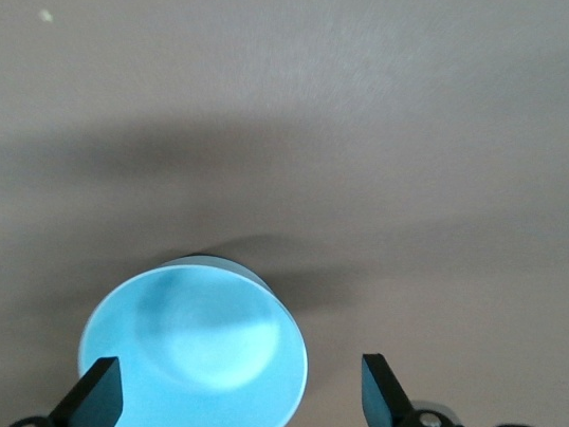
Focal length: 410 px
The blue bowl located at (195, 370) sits 27 cm from the camera.
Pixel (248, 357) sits 26 cm from the camera.
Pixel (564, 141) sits 24 cm from the camera.
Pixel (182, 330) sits 26 cm from the camera.
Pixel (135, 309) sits 25 cm from the camera.
